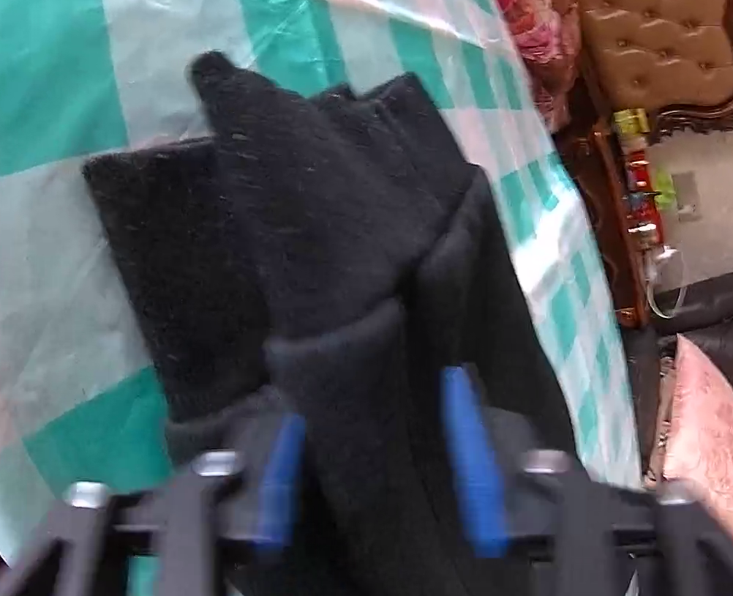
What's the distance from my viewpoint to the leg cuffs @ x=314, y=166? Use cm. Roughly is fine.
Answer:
12 centimeters.
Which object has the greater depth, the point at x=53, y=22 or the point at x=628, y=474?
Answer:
The point at x=628, y=474.
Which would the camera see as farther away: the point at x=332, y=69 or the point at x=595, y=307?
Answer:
The point at x=595, y=307.
